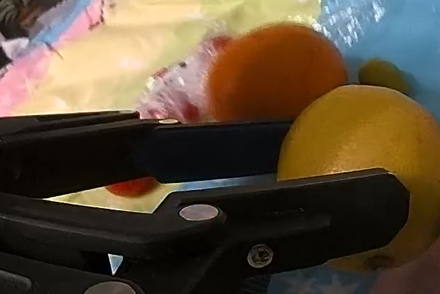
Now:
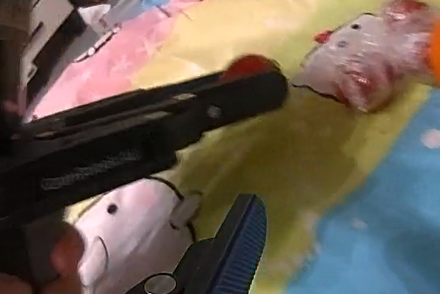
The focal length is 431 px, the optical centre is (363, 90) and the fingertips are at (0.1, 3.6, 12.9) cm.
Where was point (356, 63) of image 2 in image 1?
[157, 102]
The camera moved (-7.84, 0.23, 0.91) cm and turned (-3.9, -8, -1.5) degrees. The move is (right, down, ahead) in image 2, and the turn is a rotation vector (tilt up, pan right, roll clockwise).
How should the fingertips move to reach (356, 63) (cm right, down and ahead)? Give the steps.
Match in image 1: (157, 102)
Lens distortion: too large to triangulate
Depth: about 22.2 cm
Right of the camera = (x - centre x) * depth / focal length = (356 - 363) * 22.2 / 431 = -0.4 cm
Down from the camera = (y - centre y) * depth / focal length = (63 - 90) * 22.2 / 431 = -1.4 cm
Offset = (right, down, depth) - fingertips = (-0.4, -1.4, 22.2) - (0.1, 3.6, 12.9) = (-0.5, -5.0, 9.3) cm
Between the fingers? no
